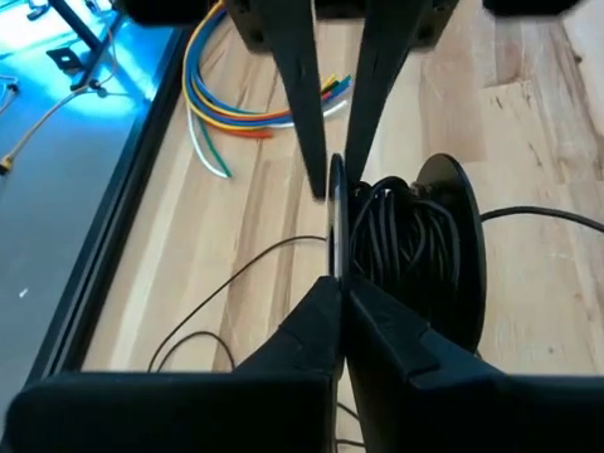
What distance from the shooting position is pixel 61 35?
2977mm

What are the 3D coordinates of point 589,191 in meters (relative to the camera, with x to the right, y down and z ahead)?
(0.205, -0.025, 0.291)

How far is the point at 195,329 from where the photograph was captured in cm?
34.8

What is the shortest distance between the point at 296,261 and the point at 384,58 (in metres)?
0.23

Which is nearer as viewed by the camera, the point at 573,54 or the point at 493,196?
the point at 493,196

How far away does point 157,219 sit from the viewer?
436mm

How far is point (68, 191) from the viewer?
2.02 meters

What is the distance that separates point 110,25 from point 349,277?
3302 millimetres

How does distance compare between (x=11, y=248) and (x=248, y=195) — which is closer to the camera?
(x=248, y=195)

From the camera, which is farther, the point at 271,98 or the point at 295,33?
the point at 271,98

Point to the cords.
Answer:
[402,246]

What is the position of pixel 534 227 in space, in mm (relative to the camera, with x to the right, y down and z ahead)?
(166, 0, 292)

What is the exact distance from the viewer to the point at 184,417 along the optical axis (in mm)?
35

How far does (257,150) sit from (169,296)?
17.5 cm

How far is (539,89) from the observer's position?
13.76 inches

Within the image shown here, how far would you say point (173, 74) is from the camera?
0.55 m

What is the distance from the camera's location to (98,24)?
2803mm

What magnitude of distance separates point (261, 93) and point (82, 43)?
2918mm
